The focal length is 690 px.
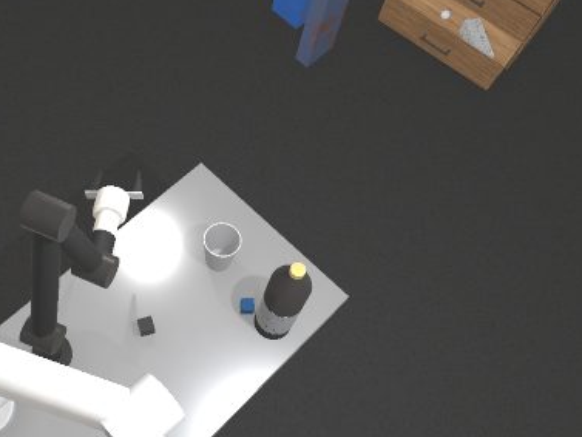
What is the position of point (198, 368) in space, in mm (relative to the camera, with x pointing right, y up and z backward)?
(-206, -335, -1518)

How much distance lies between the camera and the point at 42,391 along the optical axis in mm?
969

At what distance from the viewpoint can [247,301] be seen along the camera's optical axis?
158.1 cm

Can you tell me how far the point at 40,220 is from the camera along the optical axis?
1.08 meters

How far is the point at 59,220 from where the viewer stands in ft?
3.54

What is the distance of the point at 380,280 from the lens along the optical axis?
2486 mm

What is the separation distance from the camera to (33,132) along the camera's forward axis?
2.51 m

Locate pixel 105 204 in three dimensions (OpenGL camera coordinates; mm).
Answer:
(-362, 28, -1332)

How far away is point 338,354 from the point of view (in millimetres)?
2329

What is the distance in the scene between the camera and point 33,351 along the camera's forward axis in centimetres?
143.2

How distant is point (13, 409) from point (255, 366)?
528mm

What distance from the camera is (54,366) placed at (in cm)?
99.4

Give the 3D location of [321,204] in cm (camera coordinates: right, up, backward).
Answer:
(11.4, 5.0, -258.6)

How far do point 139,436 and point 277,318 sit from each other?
0.51 meters
